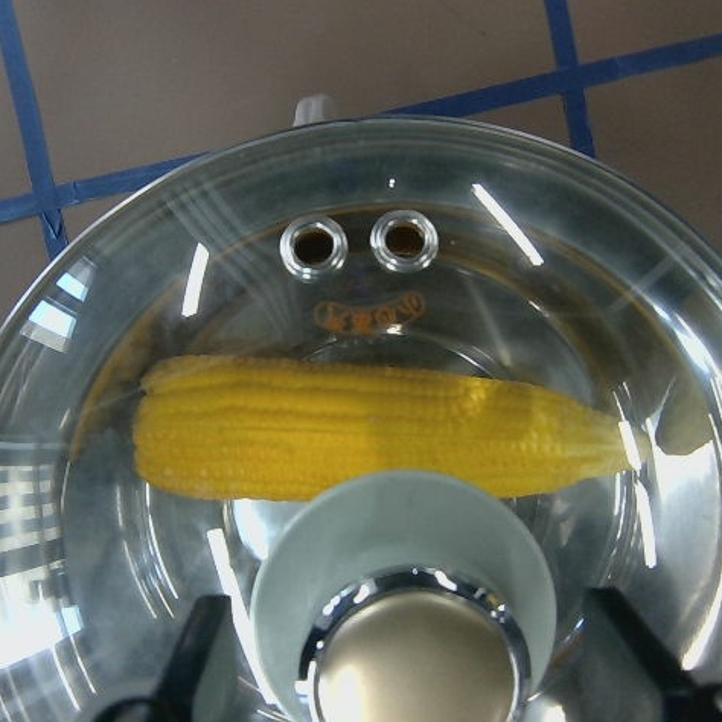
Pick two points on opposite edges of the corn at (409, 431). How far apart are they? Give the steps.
Actual size ≈ 16.6 cm
Endpoints: (134, 426), (620, 435)
Size in pixels = √((620 − 134)² + (435 − 426)²) = 486 px
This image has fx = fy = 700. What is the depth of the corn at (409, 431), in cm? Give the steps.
Distance from the camera = focal length × actual size ÷ size in pixels = 700 × 16.6 ÷ 486 = 23.9 cm
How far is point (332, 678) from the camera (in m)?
0.132
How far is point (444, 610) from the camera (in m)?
0.132
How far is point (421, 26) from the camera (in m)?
0.312
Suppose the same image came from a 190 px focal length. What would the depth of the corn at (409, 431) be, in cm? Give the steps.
Distance from the camera = focal length × actual size ÷ size in pixels = 190 × 16.6 ÷ 486 = 6.5 cm
